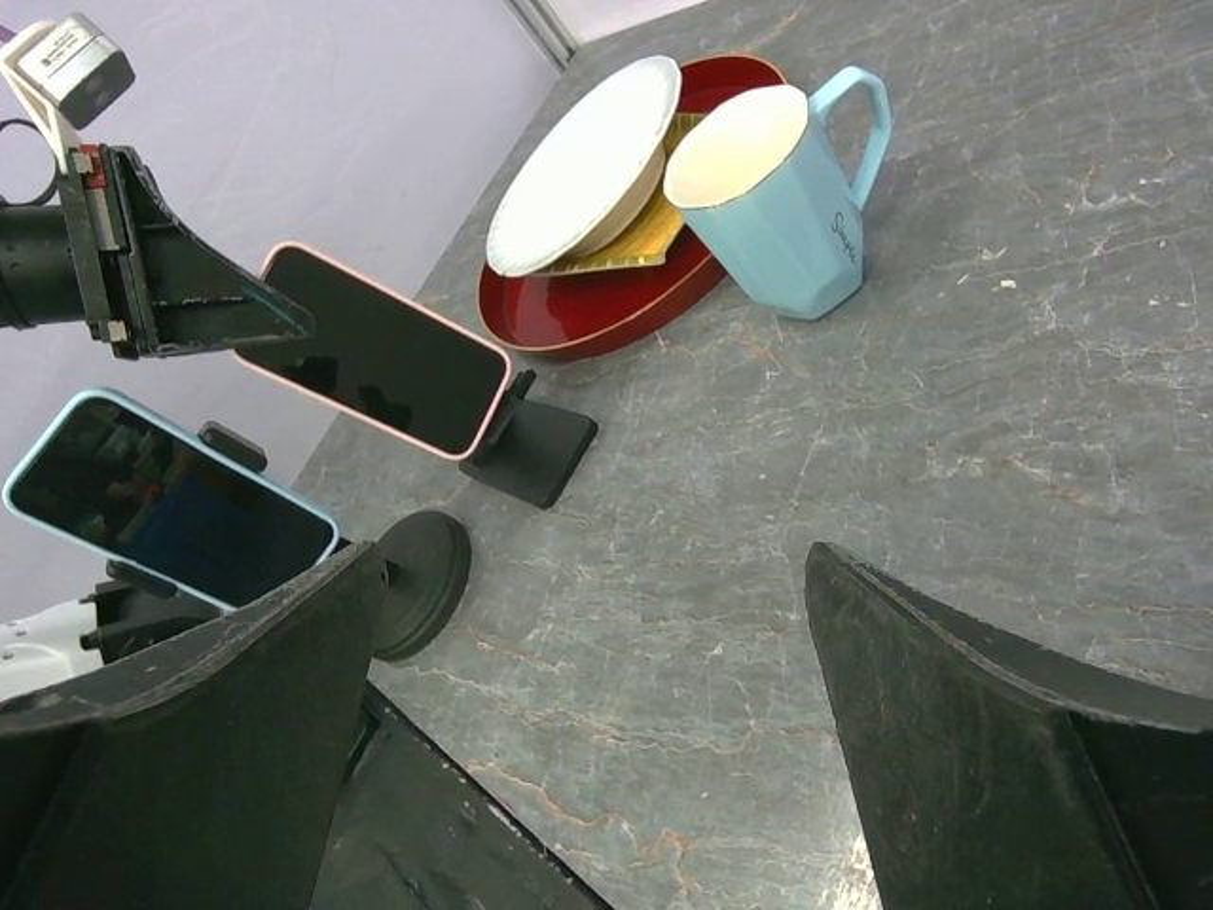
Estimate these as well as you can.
Out of the blue mug and the phone stand at [533, 446], closest to the camera is the blue mug.
A gripper closing on the blue mug needs an opening of about 4.4 in.
